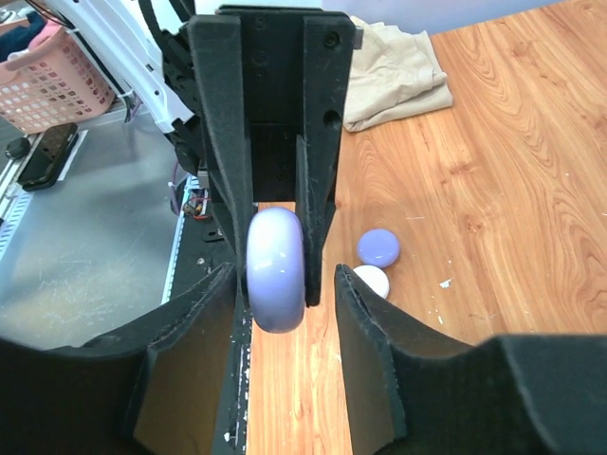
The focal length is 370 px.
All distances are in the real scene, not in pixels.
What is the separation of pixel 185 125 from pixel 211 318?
14.57 inches

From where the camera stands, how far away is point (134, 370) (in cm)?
5.8

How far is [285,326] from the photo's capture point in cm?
13.7

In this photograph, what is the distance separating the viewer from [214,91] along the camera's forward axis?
156 millimetres

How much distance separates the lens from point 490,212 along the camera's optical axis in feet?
1.440

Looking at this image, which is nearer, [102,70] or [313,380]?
[313,380]

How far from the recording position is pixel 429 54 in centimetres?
60.3

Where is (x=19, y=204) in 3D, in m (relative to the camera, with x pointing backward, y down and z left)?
(-0.700, -0.040, 0.540)

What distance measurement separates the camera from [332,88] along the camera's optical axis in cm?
16.0

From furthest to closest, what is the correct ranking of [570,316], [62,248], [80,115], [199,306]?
1. [80,115]
2. [62,248]
3. [570,316]
4. [199,306]

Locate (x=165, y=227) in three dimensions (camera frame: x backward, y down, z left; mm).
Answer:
(-563, 3, 207)

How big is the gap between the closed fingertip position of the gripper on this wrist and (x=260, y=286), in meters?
0.019

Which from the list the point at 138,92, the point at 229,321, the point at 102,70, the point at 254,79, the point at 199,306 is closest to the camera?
the point at 199,306

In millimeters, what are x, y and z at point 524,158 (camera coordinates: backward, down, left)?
(-468, -85, -286)

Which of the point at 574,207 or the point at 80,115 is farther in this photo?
the point at 80,115

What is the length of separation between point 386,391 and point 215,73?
0.457ft

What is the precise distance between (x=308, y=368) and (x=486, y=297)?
0.664ft

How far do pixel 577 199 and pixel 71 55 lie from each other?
2.841ft

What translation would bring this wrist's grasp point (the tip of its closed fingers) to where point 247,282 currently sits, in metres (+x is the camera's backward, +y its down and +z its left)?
(-0.002, 0.004, 0.015)

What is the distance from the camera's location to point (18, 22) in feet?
2.547

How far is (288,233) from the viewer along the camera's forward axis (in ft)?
0.451

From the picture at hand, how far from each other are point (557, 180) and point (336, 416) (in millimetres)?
374

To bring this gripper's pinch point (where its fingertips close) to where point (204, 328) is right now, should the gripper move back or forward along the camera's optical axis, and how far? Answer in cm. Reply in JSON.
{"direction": "back", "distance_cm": 4.9}

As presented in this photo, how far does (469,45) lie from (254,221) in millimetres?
638

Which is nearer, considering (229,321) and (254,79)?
(229,321)

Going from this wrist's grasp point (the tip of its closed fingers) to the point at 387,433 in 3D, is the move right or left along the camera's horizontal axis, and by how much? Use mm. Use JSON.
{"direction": "right", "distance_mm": 23}

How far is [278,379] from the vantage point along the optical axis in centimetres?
39.5
